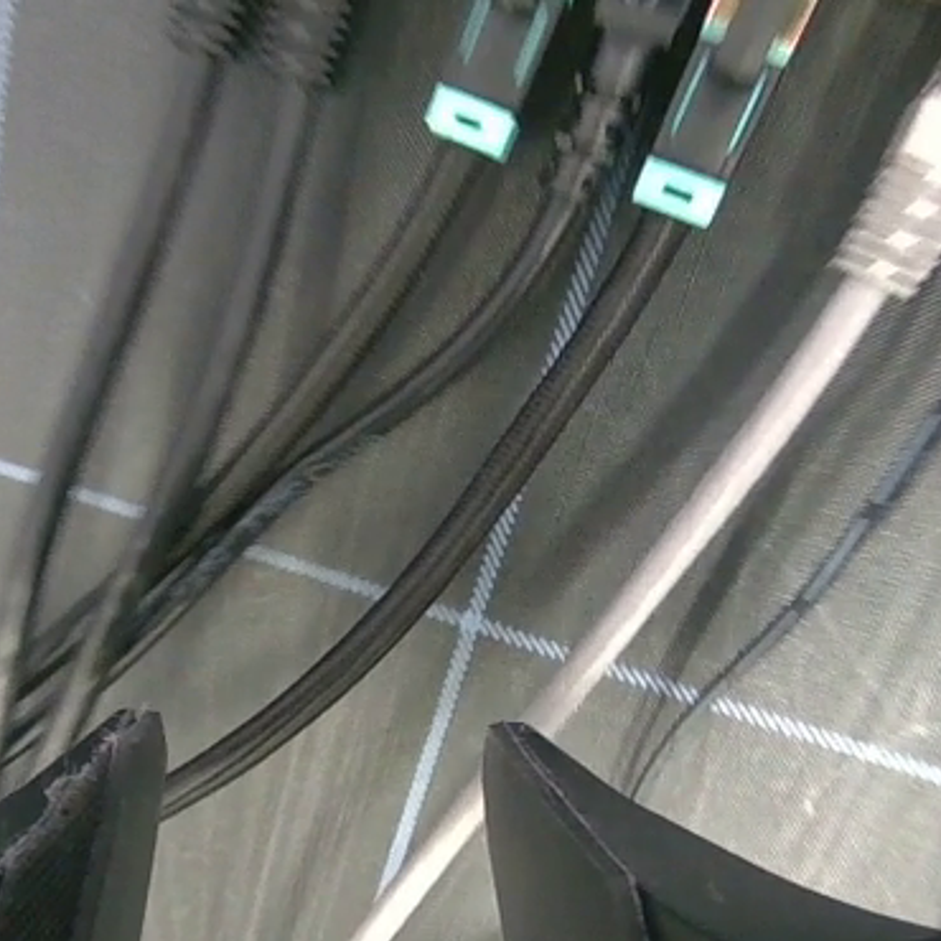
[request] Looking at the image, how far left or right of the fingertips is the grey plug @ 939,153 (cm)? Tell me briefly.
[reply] For the grey plug @ 939,153: 7.3 cm right.
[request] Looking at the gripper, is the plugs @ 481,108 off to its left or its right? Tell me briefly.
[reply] Should be right.
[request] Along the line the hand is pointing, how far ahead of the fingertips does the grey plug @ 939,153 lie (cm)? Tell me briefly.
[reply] Roughly 3.3 cm.
